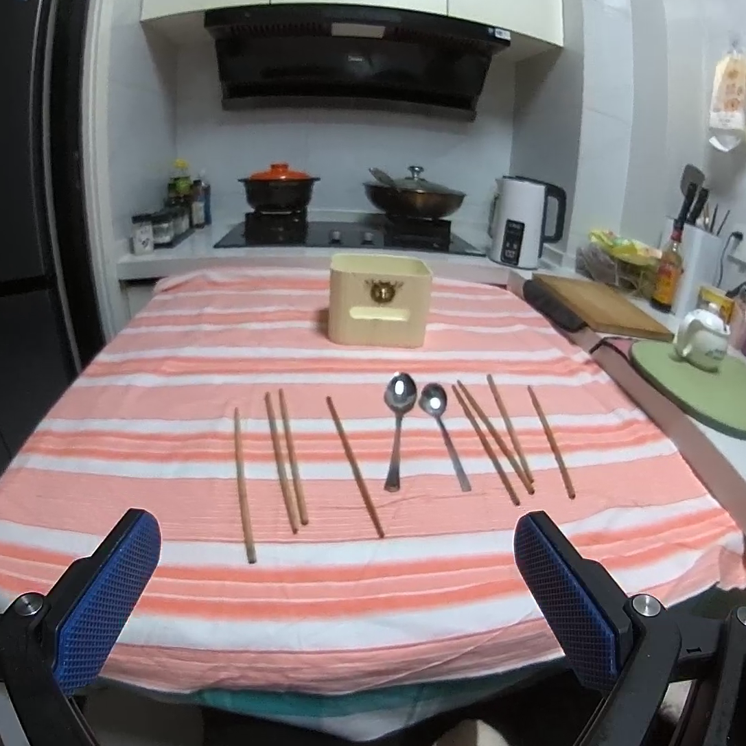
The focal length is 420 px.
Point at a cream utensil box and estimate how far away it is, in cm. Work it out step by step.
Position in the image: (378, 293)
Opposite edges: (330, 297), (429, 303)
Span in pixels = √((429 − 330)² + (303 − 297)²) = 99 px
Physical span ≈ 15.7 cm
Distance = focal length × physical span ÷ span in pixels = 420 × 15.7 ÷ 99 = 66.6 cm
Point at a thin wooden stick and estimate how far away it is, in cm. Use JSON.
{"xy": [344, 438], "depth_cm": 47.4}
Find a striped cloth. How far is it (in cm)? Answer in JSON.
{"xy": [336, 609], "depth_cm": 28.6}
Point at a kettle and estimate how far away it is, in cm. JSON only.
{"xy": [519, 213], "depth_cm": 94.1}
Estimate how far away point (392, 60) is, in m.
1.032
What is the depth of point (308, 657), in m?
0.254
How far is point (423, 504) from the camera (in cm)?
39.0
